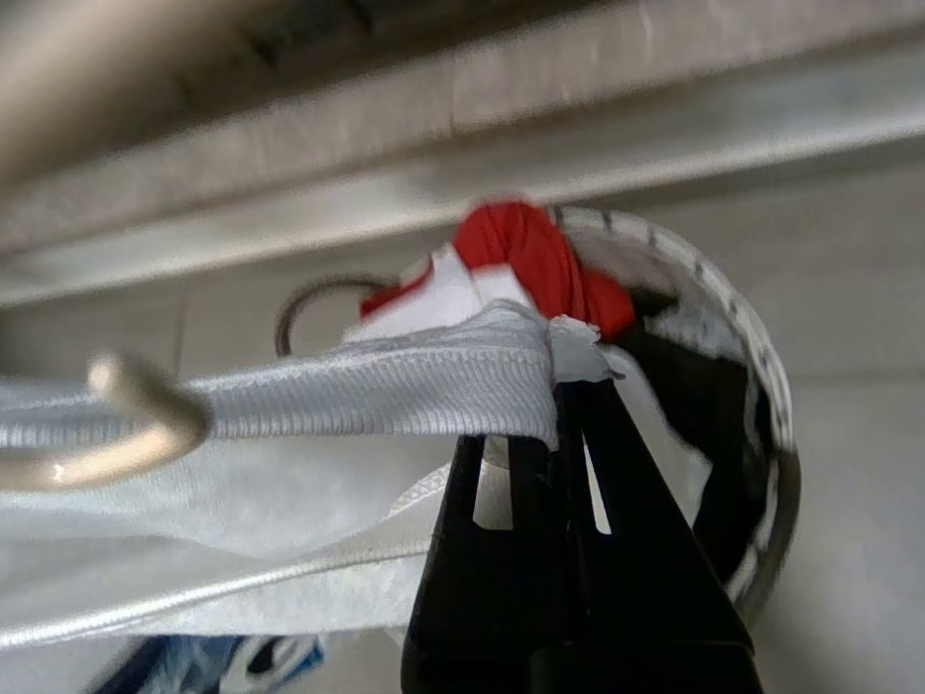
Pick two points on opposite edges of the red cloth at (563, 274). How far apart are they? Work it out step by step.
Real size ≈ 16.0 cm
Edges: (469, 215), (633, 319)
Apparent size = √((633 − 469)² + (319 − 215)²) = 194 px
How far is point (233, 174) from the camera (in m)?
0.761
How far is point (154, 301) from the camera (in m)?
1.202
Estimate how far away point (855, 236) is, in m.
0.722
